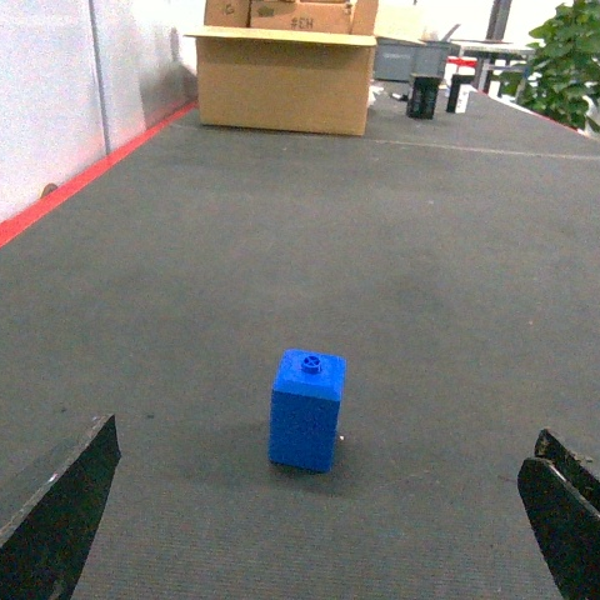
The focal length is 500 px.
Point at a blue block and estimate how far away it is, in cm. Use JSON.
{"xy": [308, 384], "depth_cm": 32.8}
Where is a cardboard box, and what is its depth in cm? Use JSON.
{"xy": [333, 24], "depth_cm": 127.1}
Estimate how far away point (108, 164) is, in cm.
103.3
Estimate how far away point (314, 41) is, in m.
1.203
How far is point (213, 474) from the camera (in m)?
0.352
